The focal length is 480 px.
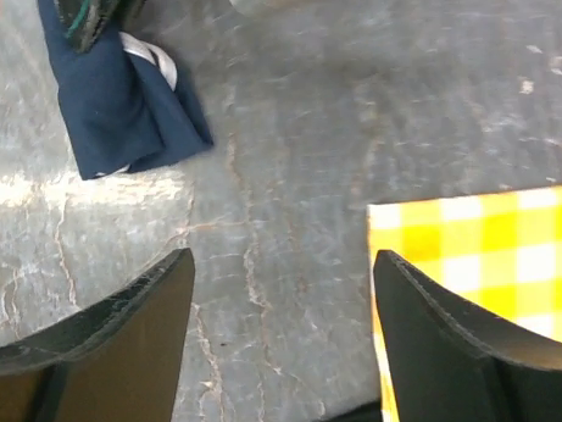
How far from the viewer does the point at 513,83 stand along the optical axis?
291 millimetres

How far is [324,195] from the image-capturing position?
29.3 cm

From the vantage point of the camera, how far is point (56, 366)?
0.066 metres

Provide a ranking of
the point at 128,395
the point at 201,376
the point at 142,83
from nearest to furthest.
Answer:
the point at 128,395
the point at 142,83
the point at 201,376

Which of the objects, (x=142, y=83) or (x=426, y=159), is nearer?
(x=142, y=83)

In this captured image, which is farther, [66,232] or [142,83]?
[66,232]

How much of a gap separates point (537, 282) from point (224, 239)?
0.209m

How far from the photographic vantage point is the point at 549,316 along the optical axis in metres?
0.322

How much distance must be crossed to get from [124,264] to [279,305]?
9.8cm

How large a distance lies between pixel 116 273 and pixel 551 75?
29.7 cm

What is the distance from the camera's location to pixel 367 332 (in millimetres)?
315

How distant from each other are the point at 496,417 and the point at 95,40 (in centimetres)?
22.7

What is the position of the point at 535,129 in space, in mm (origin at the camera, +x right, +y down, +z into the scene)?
(163, -52, 299)

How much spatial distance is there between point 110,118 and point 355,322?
194 mm

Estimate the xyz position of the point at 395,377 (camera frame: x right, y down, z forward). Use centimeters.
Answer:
(3.0, 4.4, 12.7)

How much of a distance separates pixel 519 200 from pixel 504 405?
270 mm

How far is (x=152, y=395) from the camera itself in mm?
108

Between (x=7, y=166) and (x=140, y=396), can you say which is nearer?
(x=140, y=396)

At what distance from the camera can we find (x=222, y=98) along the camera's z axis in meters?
0.275

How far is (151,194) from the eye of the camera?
0.925ft

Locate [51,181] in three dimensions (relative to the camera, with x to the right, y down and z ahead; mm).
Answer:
(-131, -17, 275)

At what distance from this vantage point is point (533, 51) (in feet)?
0.946

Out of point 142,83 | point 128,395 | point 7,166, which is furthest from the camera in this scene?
point 7,166
